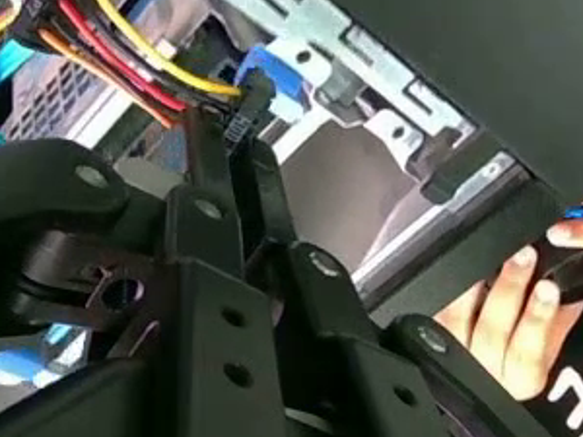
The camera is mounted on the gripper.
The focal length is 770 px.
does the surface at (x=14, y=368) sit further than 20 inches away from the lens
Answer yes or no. No
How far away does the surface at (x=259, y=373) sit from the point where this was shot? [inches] 3.4 inches
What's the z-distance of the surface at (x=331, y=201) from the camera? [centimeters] 26.0 centimeters
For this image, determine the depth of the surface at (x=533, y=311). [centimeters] 45.2 centimeters
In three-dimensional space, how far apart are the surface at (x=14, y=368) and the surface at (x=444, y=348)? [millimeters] 132 millimeters
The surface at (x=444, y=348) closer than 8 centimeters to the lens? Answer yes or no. No
